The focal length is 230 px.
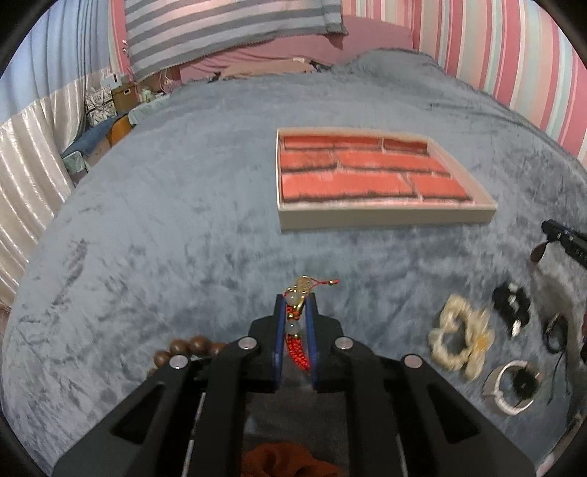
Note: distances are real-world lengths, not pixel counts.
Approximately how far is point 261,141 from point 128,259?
33.9 cm

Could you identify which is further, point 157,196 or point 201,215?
point 157,196

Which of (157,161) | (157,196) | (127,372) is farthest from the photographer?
(157,161)

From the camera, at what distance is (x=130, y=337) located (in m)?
0.170

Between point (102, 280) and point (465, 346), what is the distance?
420mm

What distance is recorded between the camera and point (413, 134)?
0.486 m

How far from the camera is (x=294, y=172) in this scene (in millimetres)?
341

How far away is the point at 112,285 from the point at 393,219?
0.353m

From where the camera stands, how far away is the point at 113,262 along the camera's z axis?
231mm

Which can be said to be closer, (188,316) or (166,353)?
(166,353)

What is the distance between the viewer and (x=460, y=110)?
0.552 meters

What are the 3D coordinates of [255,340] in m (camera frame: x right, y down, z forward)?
(-0.014, 0.035, 0.074)

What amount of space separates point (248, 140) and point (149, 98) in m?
1.796

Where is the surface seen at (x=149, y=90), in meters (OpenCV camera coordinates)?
(-1.288, -1.338, 1.358)

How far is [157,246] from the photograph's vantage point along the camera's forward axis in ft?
0.817

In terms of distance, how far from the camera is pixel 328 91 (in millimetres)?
767

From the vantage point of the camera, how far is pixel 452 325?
5.80 inches

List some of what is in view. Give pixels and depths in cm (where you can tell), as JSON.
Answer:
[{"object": "red scrunchie", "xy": [286, 461]}, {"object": "cream scrunchie", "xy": [460, 341], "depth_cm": 15.8}, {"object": "beige tray", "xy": [385, 217], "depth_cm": 24.7}, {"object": "silver bangle", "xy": [512, 385]}, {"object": "red cord charm", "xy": [296, 319]}, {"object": "brown bead bracelet", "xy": [191, 349]}]
